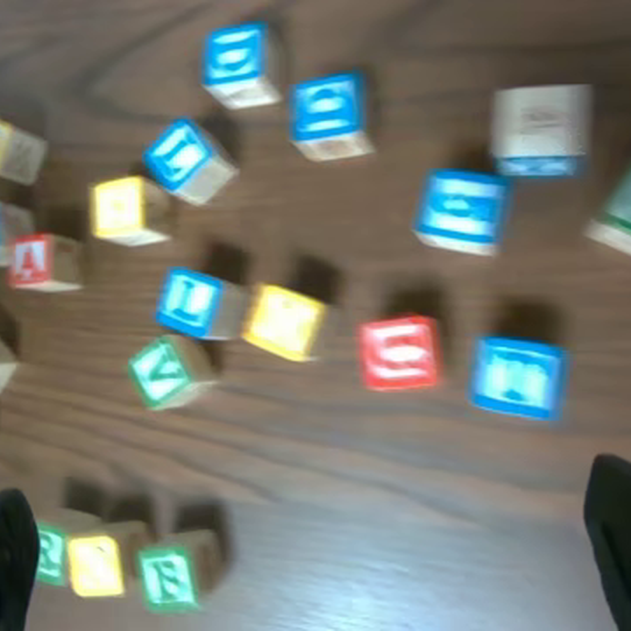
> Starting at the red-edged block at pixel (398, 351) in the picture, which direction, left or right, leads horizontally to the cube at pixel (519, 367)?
right
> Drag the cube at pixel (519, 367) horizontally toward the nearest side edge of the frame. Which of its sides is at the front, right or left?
right
